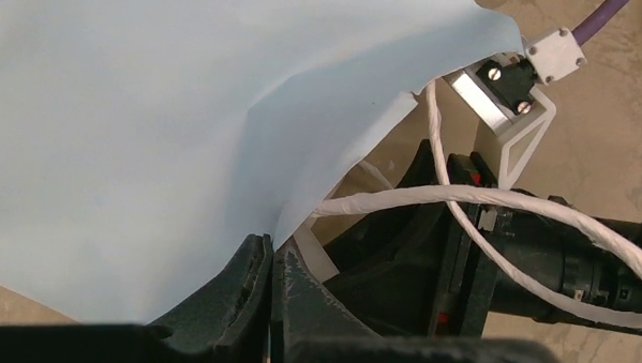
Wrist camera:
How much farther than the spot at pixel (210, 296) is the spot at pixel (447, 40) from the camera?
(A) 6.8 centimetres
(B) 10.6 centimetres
B
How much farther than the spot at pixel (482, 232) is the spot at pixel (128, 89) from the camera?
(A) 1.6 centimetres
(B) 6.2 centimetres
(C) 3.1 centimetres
C
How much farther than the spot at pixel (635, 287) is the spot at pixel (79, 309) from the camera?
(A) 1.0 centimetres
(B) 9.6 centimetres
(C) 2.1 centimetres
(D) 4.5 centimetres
D
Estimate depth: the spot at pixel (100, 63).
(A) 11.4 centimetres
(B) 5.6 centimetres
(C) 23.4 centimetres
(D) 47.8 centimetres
C
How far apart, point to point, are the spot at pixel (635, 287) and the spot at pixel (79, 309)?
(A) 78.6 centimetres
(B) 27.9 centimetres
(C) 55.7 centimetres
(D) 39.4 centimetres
B
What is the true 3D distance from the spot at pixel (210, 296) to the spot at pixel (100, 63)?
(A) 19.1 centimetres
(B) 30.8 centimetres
A
